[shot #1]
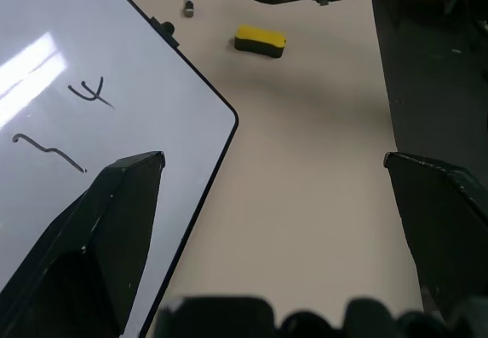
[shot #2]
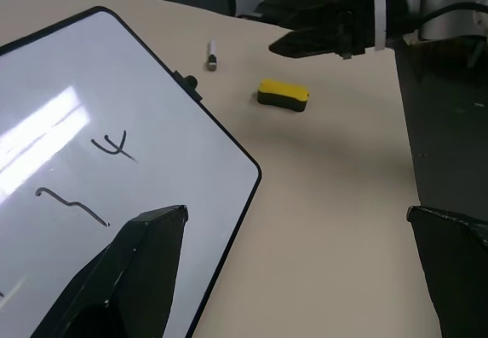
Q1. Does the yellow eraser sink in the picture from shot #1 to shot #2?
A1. yes

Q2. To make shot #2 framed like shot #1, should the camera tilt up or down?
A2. down

